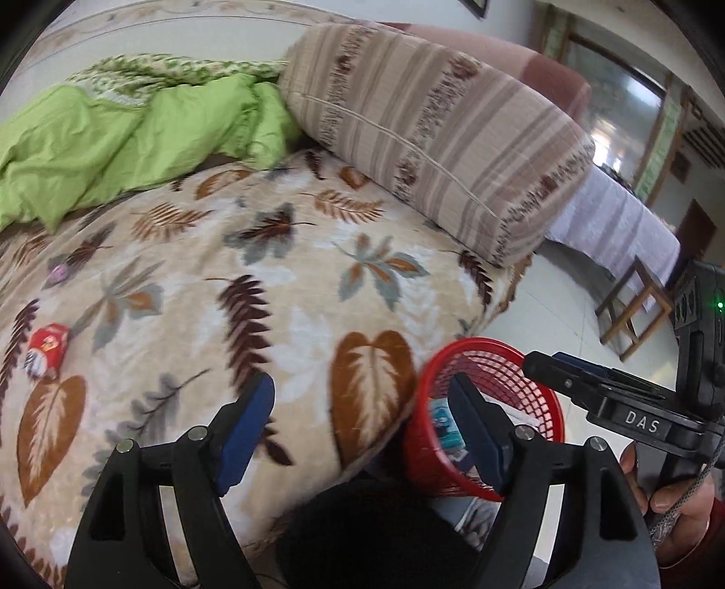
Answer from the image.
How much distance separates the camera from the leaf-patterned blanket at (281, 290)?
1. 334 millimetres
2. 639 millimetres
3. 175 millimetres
1
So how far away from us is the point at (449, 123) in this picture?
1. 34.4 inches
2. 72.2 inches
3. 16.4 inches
3
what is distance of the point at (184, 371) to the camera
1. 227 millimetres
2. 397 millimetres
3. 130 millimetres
1
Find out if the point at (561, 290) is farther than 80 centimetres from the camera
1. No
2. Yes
2
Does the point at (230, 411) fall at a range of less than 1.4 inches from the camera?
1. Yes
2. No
2
